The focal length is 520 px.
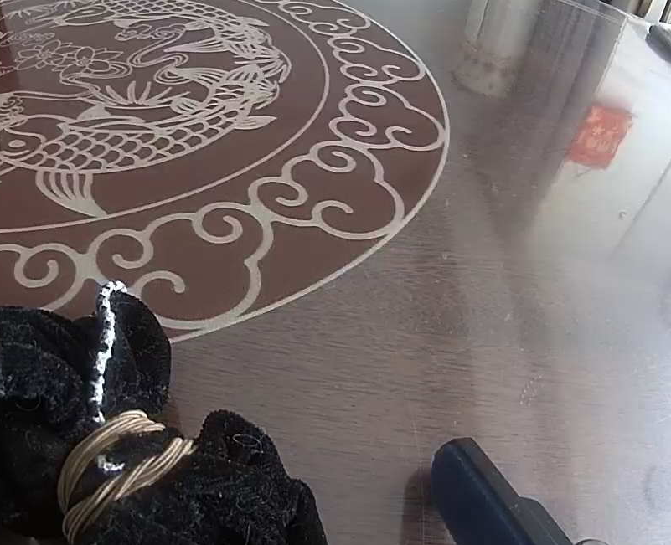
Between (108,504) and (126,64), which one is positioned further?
(126,64)

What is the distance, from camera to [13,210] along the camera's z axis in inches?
5.88

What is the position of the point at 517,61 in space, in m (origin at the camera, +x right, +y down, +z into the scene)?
(0.123, -0.133, 0.300)

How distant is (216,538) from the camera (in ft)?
0.245

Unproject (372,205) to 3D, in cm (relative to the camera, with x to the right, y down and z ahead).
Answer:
(1.3, -2.3, 18.1)

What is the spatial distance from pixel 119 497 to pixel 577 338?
14.7 cm

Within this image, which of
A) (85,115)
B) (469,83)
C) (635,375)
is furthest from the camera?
(469,83)

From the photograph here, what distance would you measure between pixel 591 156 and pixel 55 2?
33.0 cm

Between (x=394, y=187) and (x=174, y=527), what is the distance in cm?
14.5

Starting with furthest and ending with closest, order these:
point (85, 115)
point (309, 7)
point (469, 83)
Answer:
1. point (309, 7)
2. point (469, 83)
3. point (85, 115)

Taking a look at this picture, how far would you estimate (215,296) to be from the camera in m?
0.143

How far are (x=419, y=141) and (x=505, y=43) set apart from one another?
0.548ft

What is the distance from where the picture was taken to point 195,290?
0.143 metres

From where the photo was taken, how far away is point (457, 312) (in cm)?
15.7

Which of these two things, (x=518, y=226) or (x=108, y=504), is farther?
(x=518, y=226)

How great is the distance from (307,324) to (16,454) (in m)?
0.086

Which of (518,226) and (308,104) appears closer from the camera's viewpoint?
(518,226)

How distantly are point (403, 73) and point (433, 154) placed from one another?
70 millimetres

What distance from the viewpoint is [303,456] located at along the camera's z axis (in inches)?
4.67

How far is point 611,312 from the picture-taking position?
0.172 metres

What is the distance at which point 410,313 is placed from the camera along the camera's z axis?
0.153 m

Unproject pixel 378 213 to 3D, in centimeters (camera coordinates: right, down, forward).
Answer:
(1.5, -2.0, 17.9)

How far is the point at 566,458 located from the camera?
132 mm
